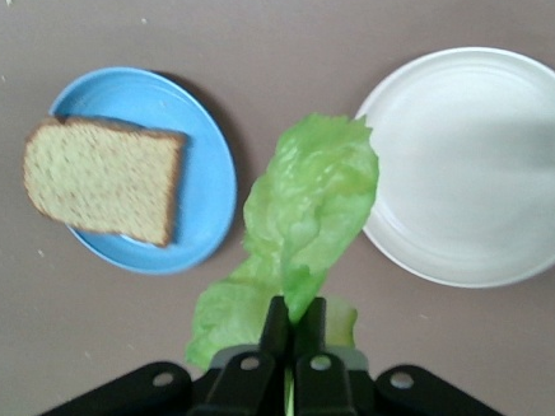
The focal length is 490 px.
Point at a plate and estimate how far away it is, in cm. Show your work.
Location: (489, 145)
Edges: (477, 47), (490, 285)
Span in the image = sqrt((490 - 477)^2 + (285 - 47)^2) = 238 px
Real span ≈ 19.6 cm
Distance from the camera = focal length * real span / span in the image = 490 * 19.6 / 238 = 40.4 cm
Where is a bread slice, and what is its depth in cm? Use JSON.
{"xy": [102, 177], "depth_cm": 46.6}
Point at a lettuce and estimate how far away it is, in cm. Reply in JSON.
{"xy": [308, 204], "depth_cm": 15.6}
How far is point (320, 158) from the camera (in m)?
0.162
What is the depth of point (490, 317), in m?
0.447
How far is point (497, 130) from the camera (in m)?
0.398
